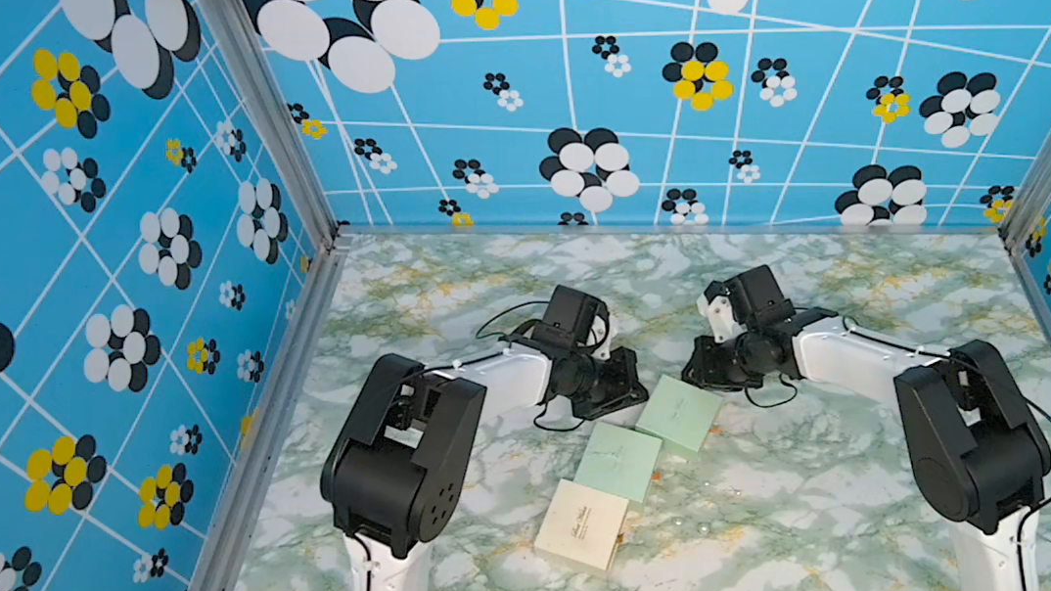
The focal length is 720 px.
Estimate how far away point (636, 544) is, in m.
0.890
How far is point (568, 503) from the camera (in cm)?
88.9
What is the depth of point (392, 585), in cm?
57.4
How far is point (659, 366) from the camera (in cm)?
105.9
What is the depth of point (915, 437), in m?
0.597
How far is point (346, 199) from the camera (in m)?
1.222
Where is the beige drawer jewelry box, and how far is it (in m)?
(582, 526), 0.867 m
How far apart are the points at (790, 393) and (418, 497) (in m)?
0.630
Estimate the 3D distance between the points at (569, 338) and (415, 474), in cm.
31.0
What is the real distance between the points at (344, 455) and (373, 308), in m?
0.611
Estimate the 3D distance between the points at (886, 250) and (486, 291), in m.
0.662
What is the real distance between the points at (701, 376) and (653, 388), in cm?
12.7
